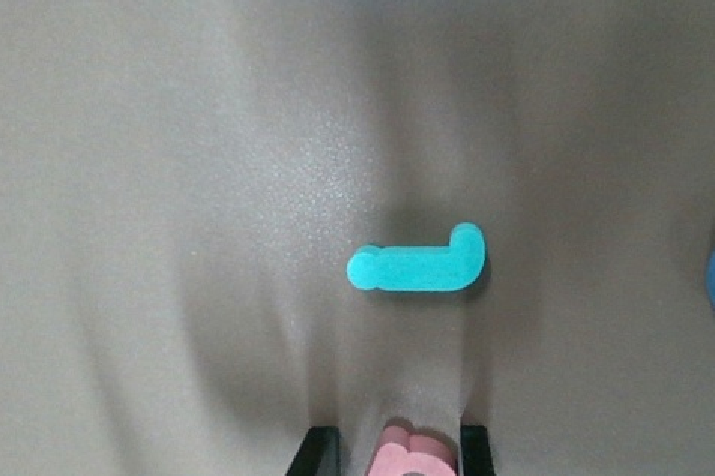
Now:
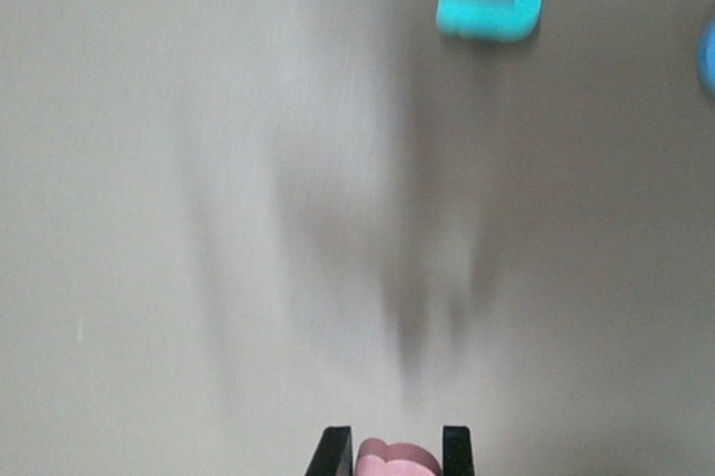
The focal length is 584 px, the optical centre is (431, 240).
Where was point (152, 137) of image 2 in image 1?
[19, 432]
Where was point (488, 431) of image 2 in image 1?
out of view
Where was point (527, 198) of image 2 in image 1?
[499, 473]
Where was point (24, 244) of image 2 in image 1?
out of view
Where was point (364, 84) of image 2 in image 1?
[271, 354]
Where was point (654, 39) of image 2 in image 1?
[644, 270]
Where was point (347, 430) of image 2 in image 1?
on the gripper
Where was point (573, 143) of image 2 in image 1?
[550, 404]
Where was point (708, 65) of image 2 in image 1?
out of view
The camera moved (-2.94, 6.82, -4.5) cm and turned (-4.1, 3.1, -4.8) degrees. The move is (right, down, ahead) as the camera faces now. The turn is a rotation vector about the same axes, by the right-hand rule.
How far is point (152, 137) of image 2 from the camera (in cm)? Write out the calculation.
Match in image 1: (19, 432)
Lens distortion: small
With the camera's turn undone = (19, 432) rotated by (4.1, -3.1, 4.8) degrees = (-35, 357)
Parallax in y = 357 - 137 = 220 px
Pixels from centre = 357 - 240 = 117 px
Depth = (focal length * move down - pixels from centre * move ahead) / parallax = (584 * 6.82 - 117 * (-4.5)) / 220 = (3982.88 - (-526.5)) / 220 = 4509.38 / 220 = 20.5 cm
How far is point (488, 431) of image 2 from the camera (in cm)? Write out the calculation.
Match in image 1: out of view, so can't triangulate
Estimated depth: about 23.5 cm
